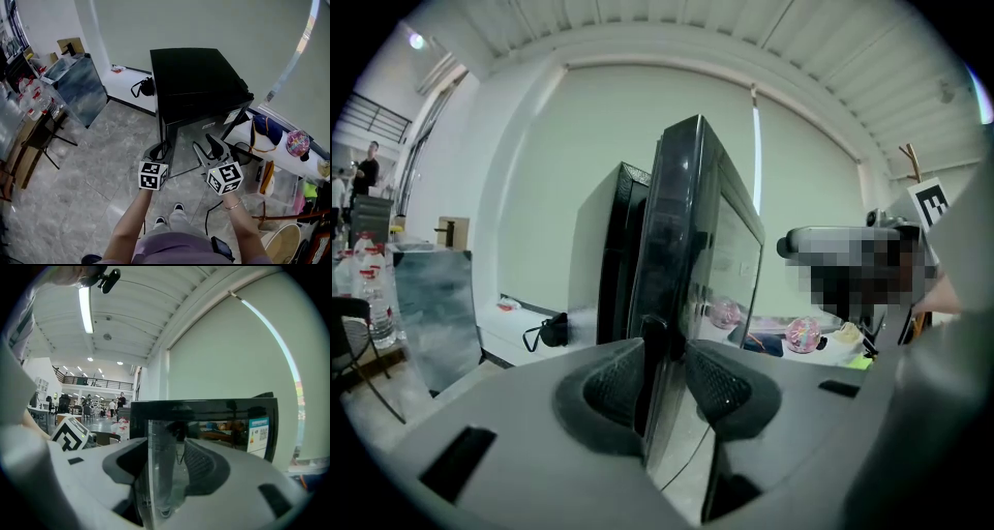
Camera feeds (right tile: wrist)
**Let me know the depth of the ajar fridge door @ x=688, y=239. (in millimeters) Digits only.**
99

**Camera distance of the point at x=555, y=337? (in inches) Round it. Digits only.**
25

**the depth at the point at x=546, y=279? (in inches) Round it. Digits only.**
34

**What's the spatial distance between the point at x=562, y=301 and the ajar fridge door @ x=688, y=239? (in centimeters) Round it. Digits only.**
109

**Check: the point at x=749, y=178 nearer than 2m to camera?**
yes

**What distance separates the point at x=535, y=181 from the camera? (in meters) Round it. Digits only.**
0.81

